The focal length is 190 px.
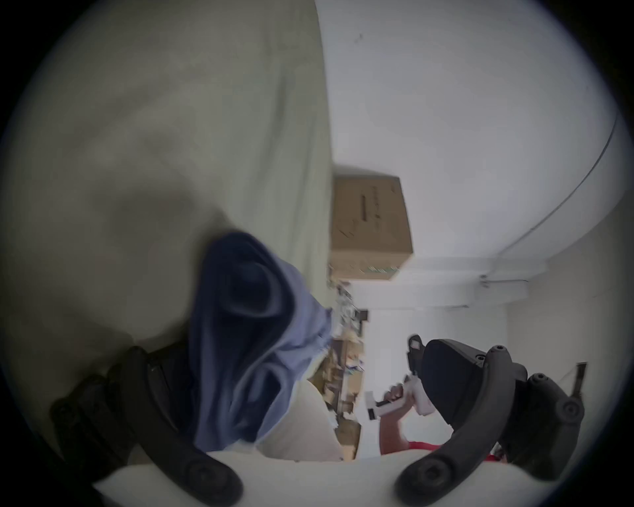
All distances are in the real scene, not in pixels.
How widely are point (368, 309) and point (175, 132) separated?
3.566m

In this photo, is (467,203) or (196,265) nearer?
(196,265)

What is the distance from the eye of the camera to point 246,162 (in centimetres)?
13.4

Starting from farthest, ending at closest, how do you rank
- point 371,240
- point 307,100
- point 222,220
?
point 371,240 > point 307,100 > point 222,220

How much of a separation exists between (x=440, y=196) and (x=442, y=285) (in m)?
2.669

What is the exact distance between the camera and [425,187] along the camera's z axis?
125.4 centimetres

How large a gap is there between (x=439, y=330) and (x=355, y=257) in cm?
321.9

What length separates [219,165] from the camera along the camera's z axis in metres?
0.102

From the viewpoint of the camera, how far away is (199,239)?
93 mm

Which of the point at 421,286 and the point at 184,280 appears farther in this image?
the point at 421,286

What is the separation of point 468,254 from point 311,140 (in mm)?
2870

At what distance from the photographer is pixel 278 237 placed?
228mm

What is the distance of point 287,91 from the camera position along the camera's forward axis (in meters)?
0.189

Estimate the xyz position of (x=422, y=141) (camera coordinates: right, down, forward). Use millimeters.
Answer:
(647, -692, 901)

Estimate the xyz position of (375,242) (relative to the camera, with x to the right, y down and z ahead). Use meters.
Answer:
(0.327, -0.066, 1.028)

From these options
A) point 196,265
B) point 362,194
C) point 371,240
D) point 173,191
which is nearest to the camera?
point 173,191

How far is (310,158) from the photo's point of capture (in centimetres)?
38.5

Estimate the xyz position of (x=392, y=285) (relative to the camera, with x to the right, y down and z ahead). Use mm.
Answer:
(1434, 592, 3378)

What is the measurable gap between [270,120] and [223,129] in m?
0.087

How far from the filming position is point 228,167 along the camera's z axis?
0.364ft

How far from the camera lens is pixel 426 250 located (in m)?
2.172

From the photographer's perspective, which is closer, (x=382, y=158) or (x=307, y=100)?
(x=307, y=100)

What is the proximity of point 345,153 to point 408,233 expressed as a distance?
0.636 m
